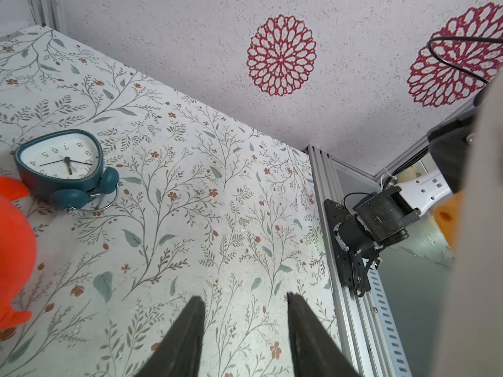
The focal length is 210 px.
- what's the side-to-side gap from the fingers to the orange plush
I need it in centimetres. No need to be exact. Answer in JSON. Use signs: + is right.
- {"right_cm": -23}
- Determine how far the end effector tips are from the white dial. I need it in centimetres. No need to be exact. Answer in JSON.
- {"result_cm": 30}
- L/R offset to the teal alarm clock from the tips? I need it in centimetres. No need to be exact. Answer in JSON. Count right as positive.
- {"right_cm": -22}
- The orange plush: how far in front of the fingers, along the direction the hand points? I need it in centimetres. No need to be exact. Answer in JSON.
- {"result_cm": 10}
